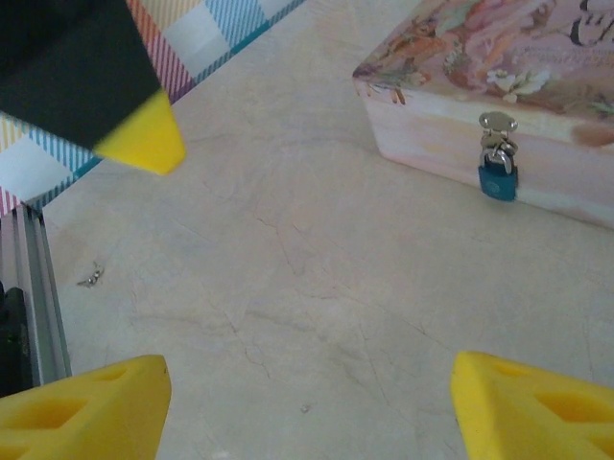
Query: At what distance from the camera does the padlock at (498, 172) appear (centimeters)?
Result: 25.2 cm
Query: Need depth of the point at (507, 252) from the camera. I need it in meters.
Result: 0.258 m
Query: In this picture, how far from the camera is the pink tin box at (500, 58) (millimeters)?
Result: 246 mm
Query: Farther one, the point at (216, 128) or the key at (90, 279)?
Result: The point at (216, 128)
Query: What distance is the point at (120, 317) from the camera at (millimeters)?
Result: 371 mm
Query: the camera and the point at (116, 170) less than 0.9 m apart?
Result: Yes
